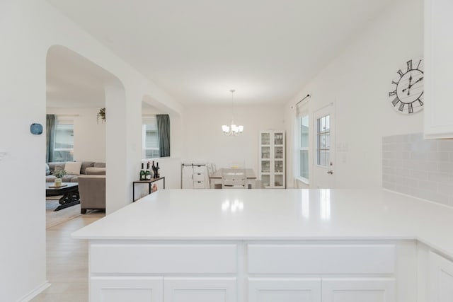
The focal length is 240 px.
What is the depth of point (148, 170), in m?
3.873
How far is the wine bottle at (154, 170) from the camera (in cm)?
422.1
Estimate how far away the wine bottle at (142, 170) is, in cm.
385.0
